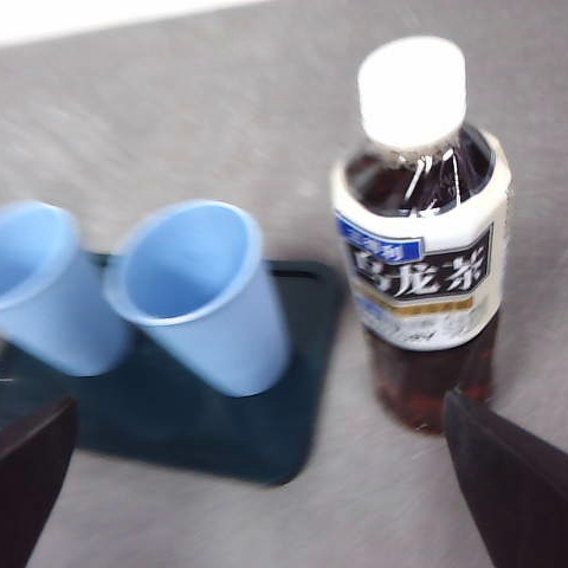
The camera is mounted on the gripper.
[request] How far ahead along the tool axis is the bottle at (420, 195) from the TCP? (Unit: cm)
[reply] I'd say 6.4 centimeters.
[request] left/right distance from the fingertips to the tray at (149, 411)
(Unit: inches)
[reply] Best guess: 2.9 inches left.
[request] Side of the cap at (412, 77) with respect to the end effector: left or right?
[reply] I'd say right.
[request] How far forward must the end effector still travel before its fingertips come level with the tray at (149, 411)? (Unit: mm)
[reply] 198 millimeters more.
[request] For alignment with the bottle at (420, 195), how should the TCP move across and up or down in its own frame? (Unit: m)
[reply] It's 0.050 meters right and 0.036 meters up in the gripper's frame.
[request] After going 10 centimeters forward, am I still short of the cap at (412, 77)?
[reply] no
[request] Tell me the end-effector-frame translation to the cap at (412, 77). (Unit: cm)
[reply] In the end effector's own frame, reaching the cap at (412, 77) takes a move of 4.3 centimeters right, 7.1 centimeters up and 6.3 centimeters forward.
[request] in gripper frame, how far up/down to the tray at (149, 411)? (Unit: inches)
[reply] For the arm to point straight at the tray at (149, 411), its up/down shift in the end effector's frame is 5.4 inches down.
